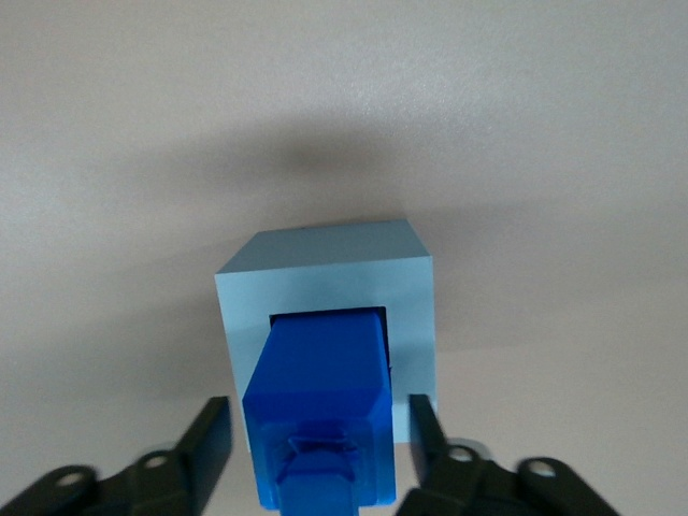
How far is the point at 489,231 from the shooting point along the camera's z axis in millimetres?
247

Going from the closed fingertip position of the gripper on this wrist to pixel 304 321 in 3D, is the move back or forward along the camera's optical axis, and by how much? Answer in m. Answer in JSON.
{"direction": "forward", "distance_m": 0.020}

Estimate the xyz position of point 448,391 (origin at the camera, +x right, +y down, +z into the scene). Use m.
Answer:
(0.067, 0.089, 0.275)

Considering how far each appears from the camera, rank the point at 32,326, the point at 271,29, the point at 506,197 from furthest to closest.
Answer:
the point at 32,326, the point at 506,197, the point at 271,29

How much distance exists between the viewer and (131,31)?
0.720ft

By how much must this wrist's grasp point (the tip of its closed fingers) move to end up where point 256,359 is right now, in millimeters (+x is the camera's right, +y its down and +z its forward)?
(-31, -8, 29)

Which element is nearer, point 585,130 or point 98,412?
point 585,130

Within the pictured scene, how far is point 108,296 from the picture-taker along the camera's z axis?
0.853 ft

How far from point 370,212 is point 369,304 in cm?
8.3

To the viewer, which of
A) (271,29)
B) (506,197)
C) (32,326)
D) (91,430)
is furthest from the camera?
(91,430)

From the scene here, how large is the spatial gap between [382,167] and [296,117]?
0.182 feet

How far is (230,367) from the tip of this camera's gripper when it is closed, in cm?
13.7

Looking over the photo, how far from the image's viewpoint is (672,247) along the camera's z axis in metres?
0.248

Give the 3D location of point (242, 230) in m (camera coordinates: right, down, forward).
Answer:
(-0.064, -0.017, 0.248)

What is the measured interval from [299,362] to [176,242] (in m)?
0.144

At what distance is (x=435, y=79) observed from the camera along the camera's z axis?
0.736 feet

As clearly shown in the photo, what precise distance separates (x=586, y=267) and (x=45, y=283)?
336mm

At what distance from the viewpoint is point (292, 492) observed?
0.115 m

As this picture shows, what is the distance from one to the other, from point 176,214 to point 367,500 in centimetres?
18.9

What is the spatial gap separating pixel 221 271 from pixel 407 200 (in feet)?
0.384

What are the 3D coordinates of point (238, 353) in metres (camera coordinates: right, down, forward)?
(-0.049, 0.042, 0.183)

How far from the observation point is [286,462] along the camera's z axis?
4.90 inches

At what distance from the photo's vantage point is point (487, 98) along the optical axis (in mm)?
227

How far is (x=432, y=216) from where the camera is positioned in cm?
24.5

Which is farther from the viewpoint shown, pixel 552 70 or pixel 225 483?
pixel 225 483

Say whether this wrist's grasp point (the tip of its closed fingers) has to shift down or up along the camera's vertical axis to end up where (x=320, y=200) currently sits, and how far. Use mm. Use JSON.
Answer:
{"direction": "up", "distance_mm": 87}
